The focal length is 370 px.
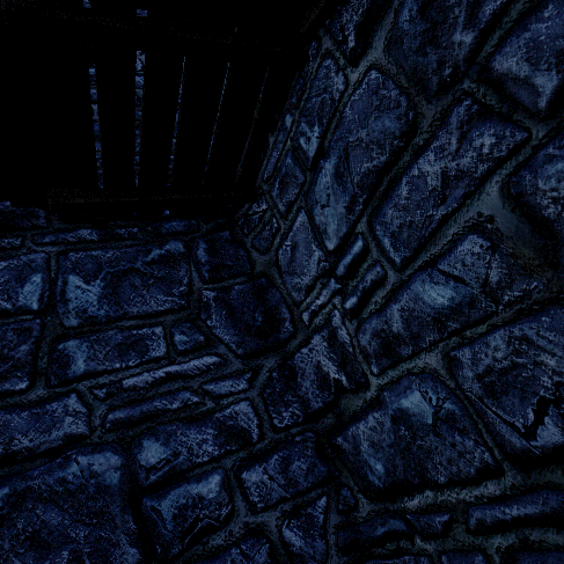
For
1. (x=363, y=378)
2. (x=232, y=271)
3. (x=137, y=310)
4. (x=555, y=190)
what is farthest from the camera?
(x=232, y=271)

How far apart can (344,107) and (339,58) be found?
29cm

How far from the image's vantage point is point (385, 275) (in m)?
2.18

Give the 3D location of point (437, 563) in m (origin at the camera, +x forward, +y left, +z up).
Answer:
(2.19, -0.88, -1.59)

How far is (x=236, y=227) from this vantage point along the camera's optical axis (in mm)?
3889

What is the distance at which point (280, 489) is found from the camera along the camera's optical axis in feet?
9.29

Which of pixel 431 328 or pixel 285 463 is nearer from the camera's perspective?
pixel 431 328

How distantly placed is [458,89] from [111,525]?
3.12m

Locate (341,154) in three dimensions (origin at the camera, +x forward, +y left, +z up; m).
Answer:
(2.35, -0.38, 0.83)

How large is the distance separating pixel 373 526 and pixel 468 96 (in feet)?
8.80

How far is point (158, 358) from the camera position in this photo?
10.0ft

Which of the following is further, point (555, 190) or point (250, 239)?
point (250, 239)

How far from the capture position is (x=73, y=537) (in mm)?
2333

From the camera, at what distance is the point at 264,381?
3209mm

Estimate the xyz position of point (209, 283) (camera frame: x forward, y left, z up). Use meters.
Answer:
(3.59, 0.70, 0.00)

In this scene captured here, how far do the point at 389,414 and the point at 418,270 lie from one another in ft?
3.16

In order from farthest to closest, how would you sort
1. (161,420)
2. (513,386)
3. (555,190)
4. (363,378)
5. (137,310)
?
(137,310), (161,420), (363,378), (513,386), (555,190)

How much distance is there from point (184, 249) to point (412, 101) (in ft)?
8.46

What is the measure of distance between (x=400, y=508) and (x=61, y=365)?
8.36 ft

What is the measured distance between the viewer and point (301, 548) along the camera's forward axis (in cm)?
268

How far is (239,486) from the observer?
108 inches

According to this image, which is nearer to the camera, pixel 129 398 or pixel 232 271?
pixel 129 398

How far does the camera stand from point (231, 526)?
2615 mm
